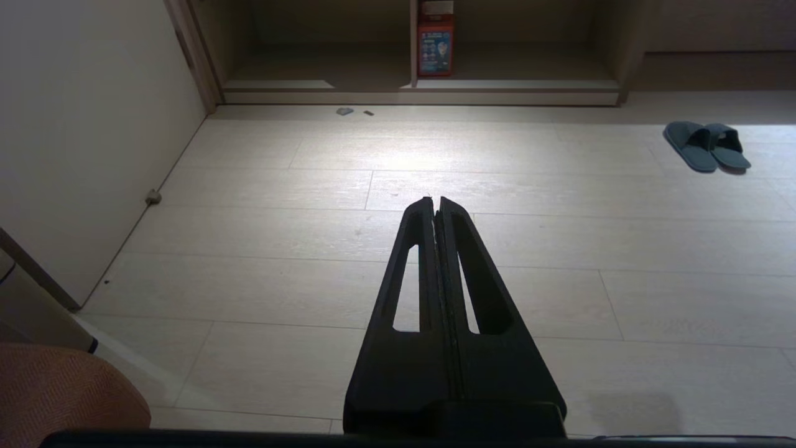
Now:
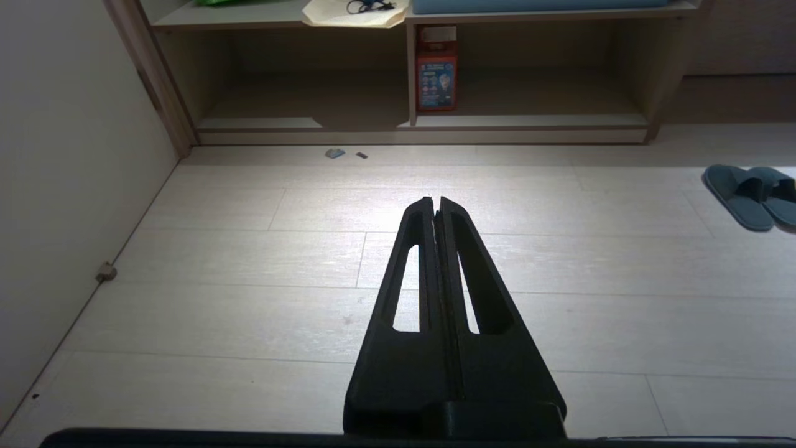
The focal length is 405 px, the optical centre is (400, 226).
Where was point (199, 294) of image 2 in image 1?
[232, 214]
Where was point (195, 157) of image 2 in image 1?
[221, 114]
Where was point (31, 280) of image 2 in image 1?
[99, 192]
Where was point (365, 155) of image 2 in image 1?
[372, 113]
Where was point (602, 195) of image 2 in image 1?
[576, 145]
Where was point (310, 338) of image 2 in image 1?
[327, 244]
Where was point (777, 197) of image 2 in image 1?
[723, 147]
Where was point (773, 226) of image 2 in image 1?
[717, 168]
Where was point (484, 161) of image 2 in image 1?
[476, 118]
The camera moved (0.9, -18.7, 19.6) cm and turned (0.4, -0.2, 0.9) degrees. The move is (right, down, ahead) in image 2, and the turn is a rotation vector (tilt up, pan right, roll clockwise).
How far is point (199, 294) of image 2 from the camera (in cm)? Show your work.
Match in image 1: (232, 214)
Lens distortion: small
Without the rotation = (232, 214) rotated by (-0.4, 0.2, -0.9) degrees = (234, 219)
Disparity in y = 219 - 294 = -75 px
Pixels from centre = 219 - 226 = -7 px
Depth = (focal length * move down - pixels from centre * move ahead) / disparity = (405 * (-18.7) - (-7) * 19.6) / (-75) = (-7573.5 - (-137.2)) / (-75) = -7436.3 / (-75) = 99.2 cm
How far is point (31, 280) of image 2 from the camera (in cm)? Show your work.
Match in image 1: (99, 192)
Lens distortion: small
Without the rotation = (99, 192) rotated by (-0.4, 0.2, -0.9) degrees = (101, 200)
Disparity in y = 200 - 280 = -80 px
Pixels from centre = 200 - 226 = -26 px
Depth = (focal length * move down - pixels from centre * move ahead) / disparity = (405 * (-18.7) - (-26) * 19.6) / (-80) = (-7573.5 - (-509.6)) / (-80) = -7063.9 / (-80) = 88.3 cm
